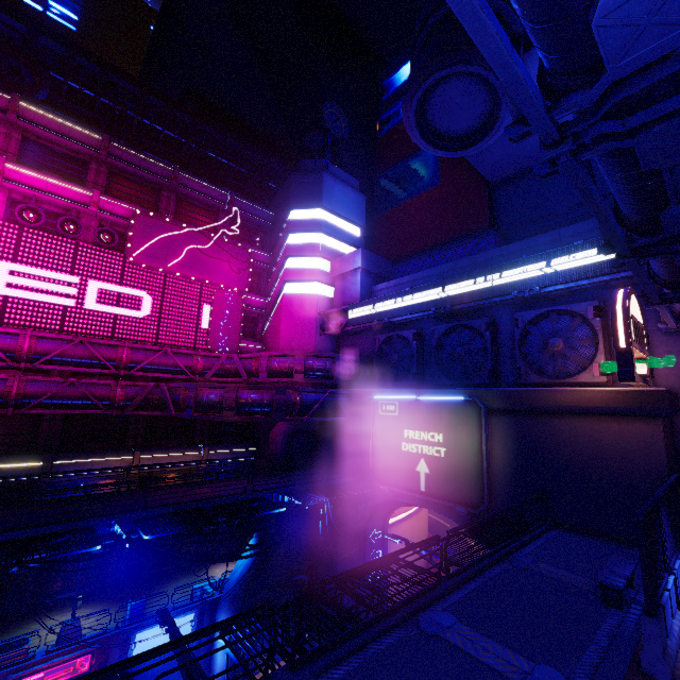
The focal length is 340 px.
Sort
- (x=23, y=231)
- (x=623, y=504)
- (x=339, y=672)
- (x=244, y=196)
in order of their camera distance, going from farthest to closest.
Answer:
1. (x=244, y=196)
2. (x=23, y=231)
3. (x=623, y=504)
4. (x=339, y=672)

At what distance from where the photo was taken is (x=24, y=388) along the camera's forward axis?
19.7 m

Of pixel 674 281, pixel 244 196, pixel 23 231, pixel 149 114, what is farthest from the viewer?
pixel 244 196

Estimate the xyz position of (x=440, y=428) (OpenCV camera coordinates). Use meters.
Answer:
(5.55, 4.90, 18.78)

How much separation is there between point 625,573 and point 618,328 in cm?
784

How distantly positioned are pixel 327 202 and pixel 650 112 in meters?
31.6

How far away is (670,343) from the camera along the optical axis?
15.0m

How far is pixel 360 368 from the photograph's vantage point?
86.6 ft

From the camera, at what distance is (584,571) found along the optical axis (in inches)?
420

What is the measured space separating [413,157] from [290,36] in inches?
885

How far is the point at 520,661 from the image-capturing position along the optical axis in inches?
264

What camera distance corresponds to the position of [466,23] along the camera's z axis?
127 inches

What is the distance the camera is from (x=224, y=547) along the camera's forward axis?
29656 millimetres

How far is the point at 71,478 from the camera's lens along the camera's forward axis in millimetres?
22656

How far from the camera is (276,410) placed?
2077cm

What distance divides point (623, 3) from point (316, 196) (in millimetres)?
32554

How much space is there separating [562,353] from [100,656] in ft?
97.8

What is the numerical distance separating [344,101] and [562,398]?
1769 inches

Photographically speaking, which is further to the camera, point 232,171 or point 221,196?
point 232,171

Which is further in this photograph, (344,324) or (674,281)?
(344,324)

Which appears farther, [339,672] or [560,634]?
[560,634]

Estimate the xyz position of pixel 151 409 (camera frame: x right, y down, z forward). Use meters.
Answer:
(-14.85, 5.48, 26.77)

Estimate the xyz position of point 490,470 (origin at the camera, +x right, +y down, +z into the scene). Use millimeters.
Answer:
(7566, 6550, 17109)
